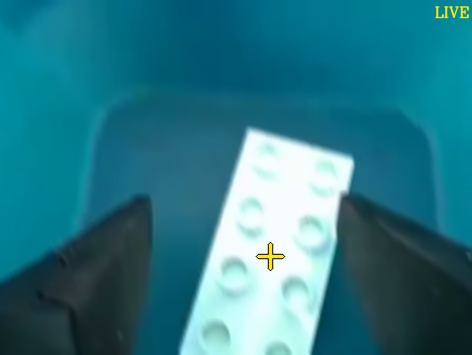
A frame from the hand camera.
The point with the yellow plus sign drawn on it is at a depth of 12 cm.
